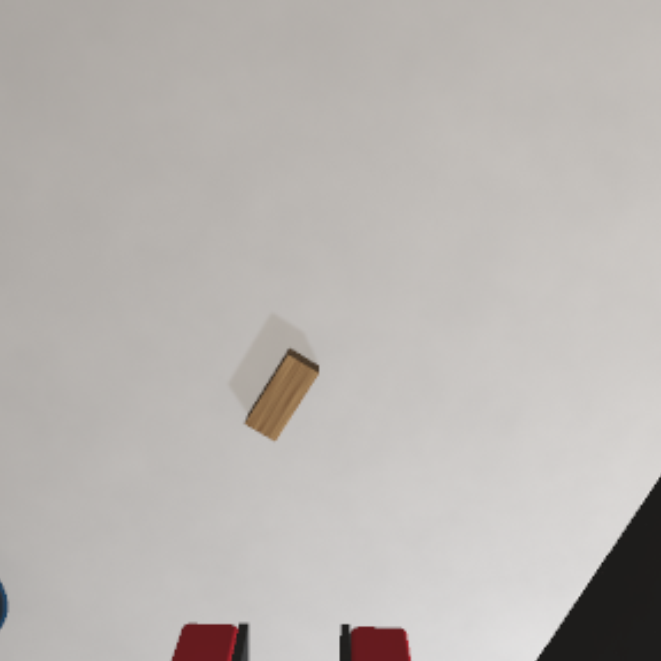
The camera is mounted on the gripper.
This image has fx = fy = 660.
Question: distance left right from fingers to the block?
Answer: left: 0.025 m

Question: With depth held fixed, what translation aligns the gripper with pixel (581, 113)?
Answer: right: 0.168 m, up: 0.149 m

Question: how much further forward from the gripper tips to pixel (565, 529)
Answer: 0.307 m

